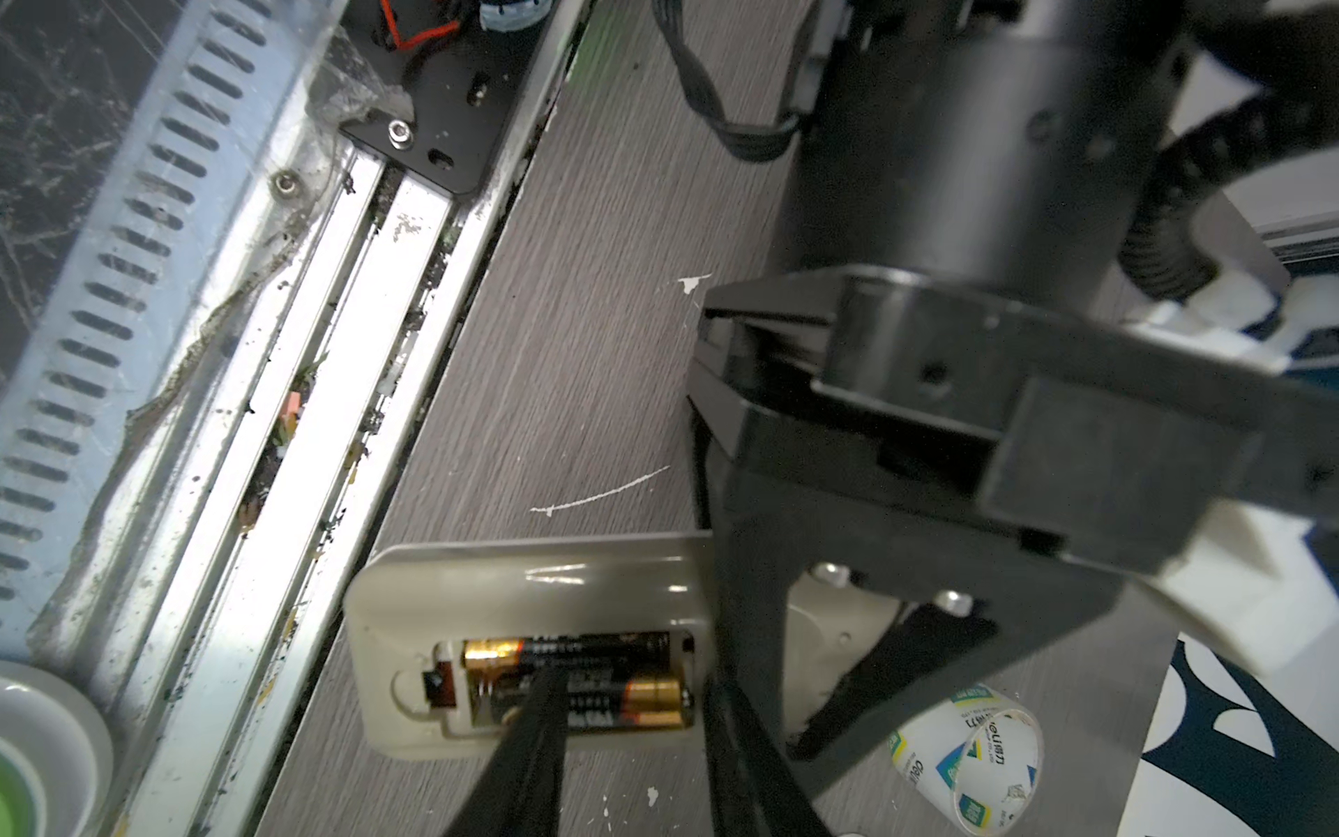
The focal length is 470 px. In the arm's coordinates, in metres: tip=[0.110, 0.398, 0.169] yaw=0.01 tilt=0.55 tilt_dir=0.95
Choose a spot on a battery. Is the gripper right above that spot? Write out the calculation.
Battery: pixel (597, 649)
Going straight down, the gripper lands at: (622, 673)
Gap right in the image ≈ -0.004 m
Gap up in the image ≈ 0.003 m
Image right, in the arm's axes = (cos(yaw), sin(yaw)) = (cos(0.01), sin(0.01)) = (1.000, 0.010)
Image up, in the arm's axes = (-sin(yaw), cos(yaw)) = (-0.010, 1.000)
Move = gap right × image right + gap up × image up = -0.004 × (1.000, 0.010) + 0.003 × (-0.010, 1.000) = (-0.004, 0.003) m
Target = tip + move = (0.110, 0.398) + (-0.004, 0.003) = (0.106, 0.401) m
Distance to move = √((-0.004)² + 0.003²) = 0.005 m
Lined up (within 0.02 m)? 0.005 < 0.02, so yes
